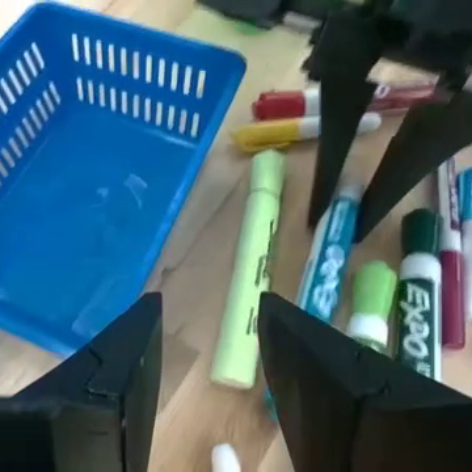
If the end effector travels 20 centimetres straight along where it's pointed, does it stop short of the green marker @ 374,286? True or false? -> False
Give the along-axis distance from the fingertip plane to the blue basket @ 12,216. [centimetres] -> 11.2 centimetres
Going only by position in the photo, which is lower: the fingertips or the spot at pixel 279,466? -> The spot at pixel 279,466
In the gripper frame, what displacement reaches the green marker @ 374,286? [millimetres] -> 78 millimetres right, 27 millimetres down, 72 millimetres forward
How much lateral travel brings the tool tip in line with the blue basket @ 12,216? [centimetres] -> 9.4 centimetres left
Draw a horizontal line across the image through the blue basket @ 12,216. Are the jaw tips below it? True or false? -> True
